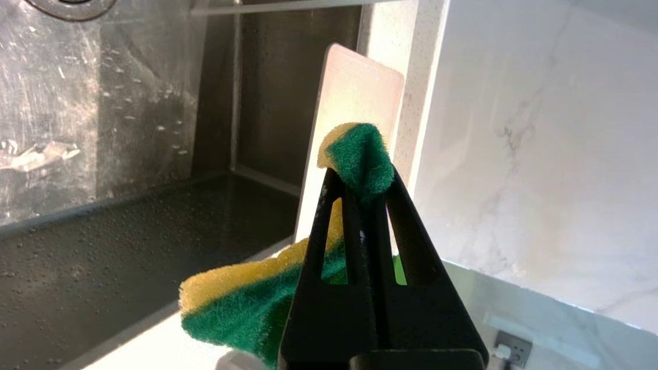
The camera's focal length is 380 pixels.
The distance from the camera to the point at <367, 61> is 498 mm.
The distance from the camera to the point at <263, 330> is 127 mm.
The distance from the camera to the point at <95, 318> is 295 mm.
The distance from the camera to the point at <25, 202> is 386 mm.
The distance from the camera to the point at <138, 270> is 358 mm.
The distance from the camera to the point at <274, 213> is 514 mm.
